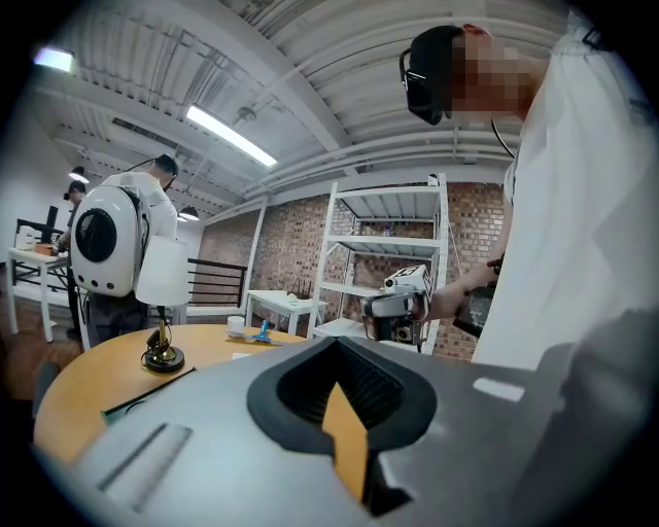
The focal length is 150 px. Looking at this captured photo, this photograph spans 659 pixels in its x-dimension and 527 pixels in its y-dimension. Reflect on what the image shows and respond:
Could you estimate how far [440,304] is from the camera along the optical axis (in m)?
0.27

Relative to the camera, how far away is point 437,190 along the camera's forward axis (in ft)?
4.20

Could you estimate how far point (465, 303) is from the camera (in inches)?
9.92

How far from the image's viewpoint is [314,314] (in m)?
1.75

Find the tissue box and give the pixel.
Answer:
(139, 396)

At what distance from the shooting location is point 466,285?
25.6cm

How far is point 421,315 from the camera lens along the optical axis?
9.56 inches

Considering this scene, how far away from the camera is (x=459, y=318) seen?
0.834 feet
